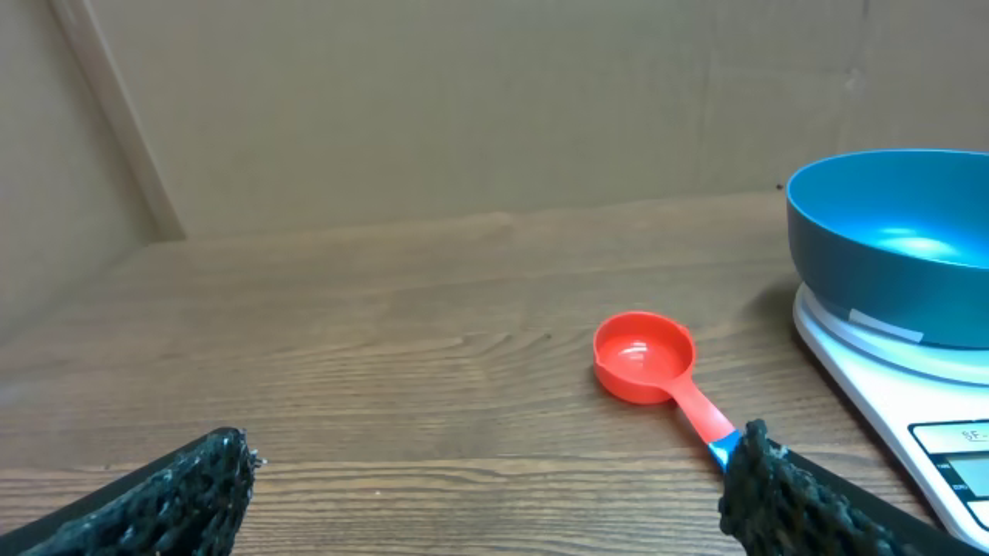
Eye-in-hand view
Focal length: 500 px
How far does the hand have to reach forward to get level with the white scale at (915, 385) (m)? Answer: 0.150 m
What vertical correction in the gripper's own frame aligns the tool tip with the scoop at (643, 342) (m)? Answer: Down: 0.121 m
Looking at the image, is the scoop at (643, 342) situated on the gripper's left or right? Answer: Right
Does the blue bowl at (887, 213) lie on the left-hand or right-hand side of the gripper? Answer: Right
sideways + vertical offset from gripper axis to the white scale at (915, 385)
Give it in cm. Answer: Right: 23.2 cm, down: 10.1 cm
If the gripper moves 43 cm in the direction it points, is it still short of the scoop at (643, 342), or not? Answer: No
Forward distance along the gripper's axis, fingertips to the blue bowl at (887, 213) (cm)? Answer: 27.6 cm
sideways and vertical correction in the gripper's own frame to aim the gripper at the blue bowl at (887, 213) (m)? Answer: Right: 0.285 m, down: 0.044 m
